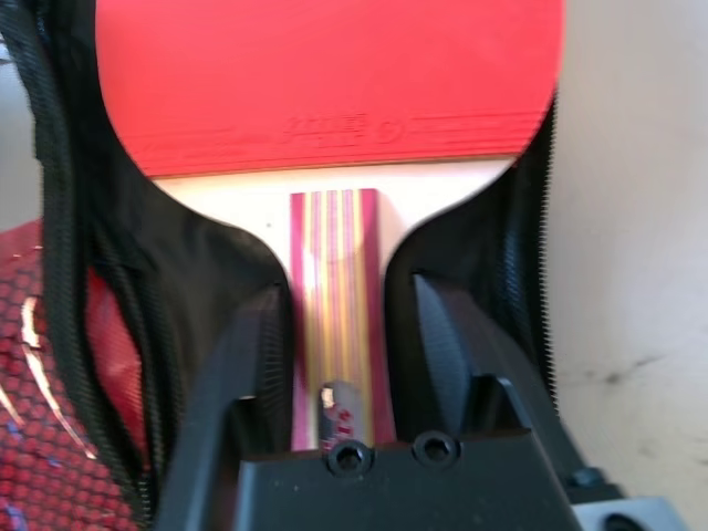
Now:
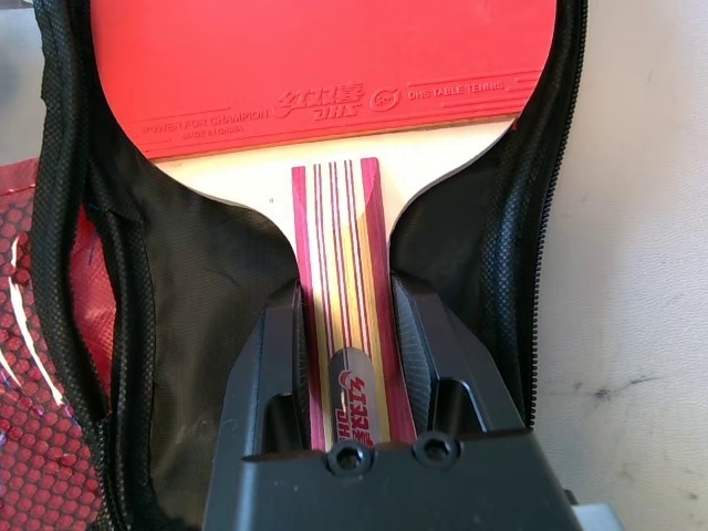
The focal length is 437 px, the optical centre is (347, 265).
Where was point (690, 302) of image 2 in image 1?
[679, 284]
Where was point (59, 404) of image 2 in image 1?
[92, 466]
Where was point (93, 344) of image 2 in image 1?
[119, 400]
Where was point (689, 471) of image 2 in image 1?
[700, 439]
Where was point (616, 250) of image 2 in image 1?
[607, 245]
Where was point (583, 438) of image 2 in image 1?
[602, 423]
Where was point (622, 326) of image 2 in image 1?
[622, 314]
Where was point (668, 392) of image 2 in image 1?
[671, 369]
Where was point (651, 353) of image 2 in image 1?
[650, 335]
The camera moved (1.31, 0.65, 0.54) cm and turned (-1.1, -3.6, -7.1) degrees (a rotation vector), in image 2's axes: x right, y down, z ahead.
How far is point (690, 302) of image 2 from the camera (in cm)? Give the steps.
Match in image 1: (679, 284)
Lens distortion: small
Without the rotation = (679, 284) rotated by (1.1, 3.6, 7.1) degrees = (719, 321)
Parallax in x = 719 − 690 = 29 px
Pixels from centre = 719 − 347 = 372 px
Depth = (focal length × move right − pixels from centre × move ahead) / parallax = (437 × 1.31 − 372 × 0.54) / 29 = (572.47 − 200.88) / 29 = 371.59 / 29 = 12.8 cm
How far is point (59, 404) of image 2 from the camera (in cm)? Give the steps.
Match in image 1: (92, 466)
Lens distortion: small
Without the rotation = (92, 466) rotated by (1.1, 3.6, 7.1) degrees = (108, 419)
Parallax in x = 108 − 59 = 49 px
Pixels from centre = 108 − 347 = -239 px
Depth = (focal length × move right − pixels from centre × move ahead) / parallax = (437 × 1.31 − (-239) × 0.54) / 49 = (572.47 − (-129.06)) / 49 = 701.53 / 49 = 14.3 cm
